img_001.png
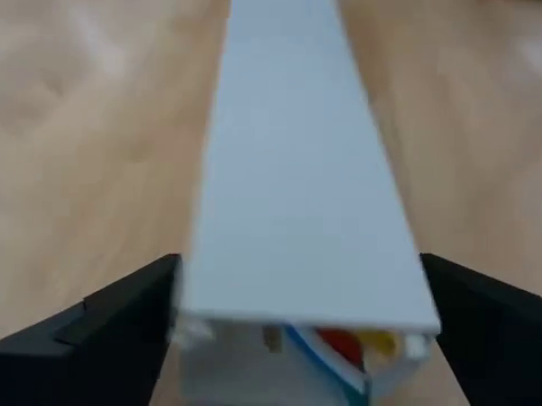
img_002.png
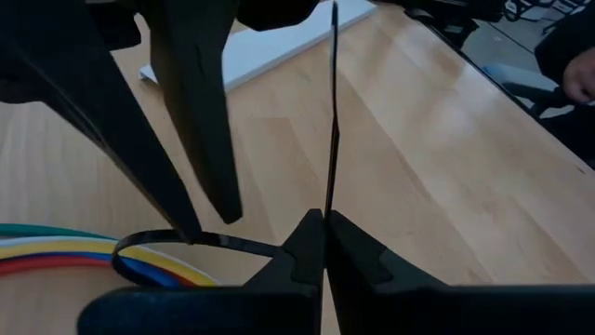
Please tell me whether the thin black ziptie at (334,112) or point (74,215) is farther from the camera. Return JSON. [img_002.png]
{"result": "thin black ziptie at (334,112)"}
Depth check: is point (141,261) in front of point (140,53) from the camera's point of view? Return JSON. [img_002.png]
{"result": true}
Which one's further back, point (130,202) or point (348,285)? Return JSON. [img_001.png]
{"result": "point (130,202)"}
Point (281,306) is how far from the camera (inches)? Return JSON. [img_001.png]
{"result_in": 2.8}
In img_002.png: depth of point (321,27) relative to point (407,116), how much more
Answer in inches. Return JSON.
{"result_in": 2.2}
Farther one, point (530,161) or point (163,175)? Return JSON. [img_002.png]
{"result": "point (530,161)"}
